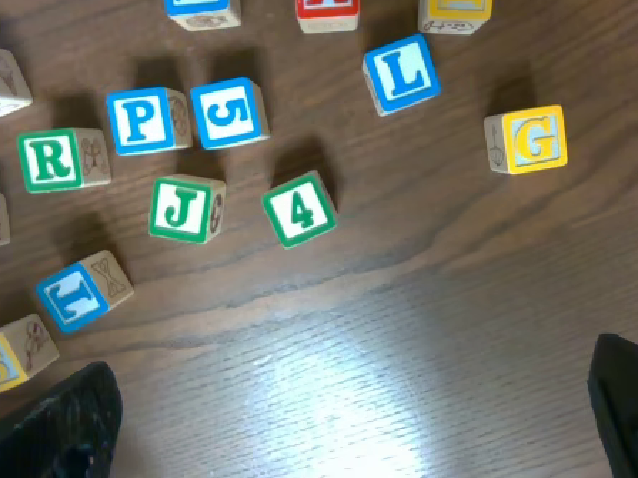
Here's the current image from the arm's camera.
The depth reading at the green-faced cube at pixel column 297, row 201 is 233 millimeters.
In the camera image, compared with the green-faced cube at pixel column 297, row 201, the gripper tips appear lower.
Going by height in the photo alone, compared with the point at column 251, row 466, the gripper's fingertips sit higher.
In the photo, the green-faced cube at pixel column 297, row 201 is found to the left of the gripper.
